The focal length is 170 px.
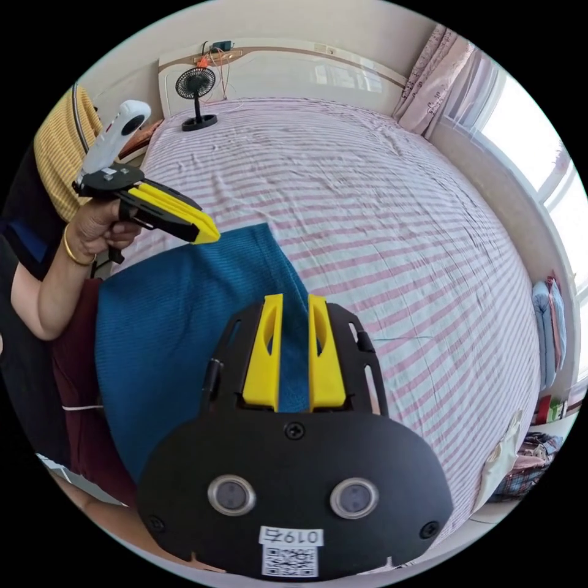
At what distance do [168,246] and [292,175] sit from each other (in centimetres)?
35.7

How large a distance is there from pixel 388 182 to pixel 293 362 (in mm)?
629

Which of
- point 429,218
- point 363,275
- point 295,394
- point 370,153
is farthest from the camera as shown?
point 370,153

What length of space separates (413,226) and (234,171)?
52.2 cm

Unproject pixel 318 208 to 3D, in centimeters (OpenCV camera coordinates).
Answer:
(5.1, -20.6, 36.0)

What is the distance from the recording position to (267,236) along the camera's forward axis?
0.291 metres

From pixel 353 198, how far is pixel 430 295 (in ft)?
1.001

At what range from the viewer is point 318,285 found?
0.921ft

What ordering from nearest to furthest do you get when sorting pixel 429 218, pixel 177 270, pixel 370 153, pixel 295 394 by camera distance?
pixel 295 394 < pixel 177 270 < pixel 429 218 < pixel 370 153

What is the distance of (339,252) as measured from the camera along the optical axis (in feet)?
1.037

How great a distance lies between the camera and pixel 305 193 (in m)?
0.376

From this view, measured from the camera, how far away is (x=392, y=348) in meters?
0.256

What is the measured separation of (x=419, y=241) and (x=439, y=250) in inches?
2.97

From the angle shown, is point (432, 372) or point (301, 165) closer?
point (432, 372)

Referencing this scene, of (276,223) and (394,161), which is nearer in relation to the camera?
(276,223)

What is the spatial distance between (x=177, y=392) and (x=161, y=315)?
118 millimetres

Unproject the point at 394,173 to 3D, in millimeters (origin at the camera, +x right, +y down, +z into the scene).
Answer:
(387, -494, 504)

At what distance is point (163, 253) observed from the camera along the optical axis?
0.238 m

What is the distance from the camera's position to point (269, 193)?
363mm

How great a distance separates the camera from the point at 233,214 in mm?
329

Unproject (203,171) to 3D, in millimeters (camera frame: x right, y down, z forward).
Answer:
(-277, -376, 383)

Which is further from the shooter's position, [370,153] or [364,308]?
[370,153]

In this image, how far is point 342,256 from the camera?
312mm
